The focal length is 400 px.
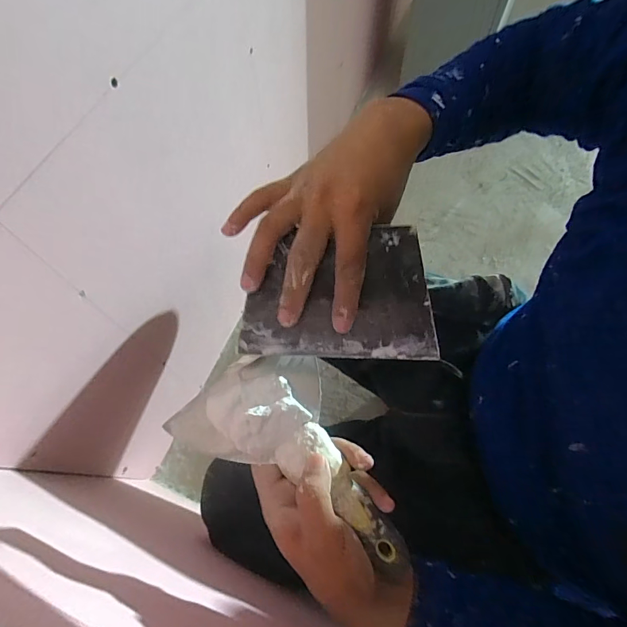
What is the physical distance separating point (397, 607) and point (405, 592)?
0.01 meters

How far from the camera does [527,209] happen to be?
1.05 metres

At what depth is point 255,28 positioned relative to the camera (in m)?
0.55

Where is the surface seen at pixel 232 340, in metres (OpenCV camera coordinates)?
(-0.181, 0.060, 0.894)

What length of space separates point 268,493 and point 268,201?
21.9cm

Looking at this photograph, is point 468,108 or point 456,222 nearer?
point 468,108

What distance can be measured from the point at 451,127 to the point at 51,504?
50.0 centimetres

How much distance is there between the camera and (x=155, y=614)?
0.27 metres

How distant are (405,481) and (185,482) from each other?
0.55m

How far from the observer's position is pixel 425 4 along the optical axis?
109.4 centimetres

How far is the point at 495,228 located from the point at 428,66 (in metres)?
0.58

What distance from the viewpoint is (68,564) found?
0.27 meters

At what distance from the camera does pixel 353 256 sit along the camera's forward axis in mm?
271

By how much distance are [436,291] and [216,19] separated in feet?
1.45

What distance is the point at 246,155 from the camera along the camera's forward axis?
71.2 cm

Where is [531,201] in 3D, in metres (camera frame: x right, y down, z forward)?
(0.583, -0.299, 1.062)

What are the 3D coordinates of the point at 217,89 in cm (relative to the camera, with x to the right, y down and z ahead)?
(-14.3, -33.1, 59.0)

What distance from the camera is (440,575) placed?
32.0 centimetres

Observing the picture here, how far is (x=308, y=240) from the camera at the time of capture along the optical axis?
0.889ft

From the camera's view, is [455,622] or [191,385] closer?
[455,622]

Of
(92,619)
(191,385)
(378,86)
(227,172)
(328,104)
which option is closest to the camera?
(92,619)

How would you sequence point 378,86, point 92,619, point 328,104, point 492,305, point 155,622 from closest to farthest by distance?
point 92,619
point 155,622
point 492,305
point 328,104
point 378,86

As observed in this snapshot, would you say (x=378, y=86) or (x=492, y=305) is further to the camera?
(x=378, y=86)
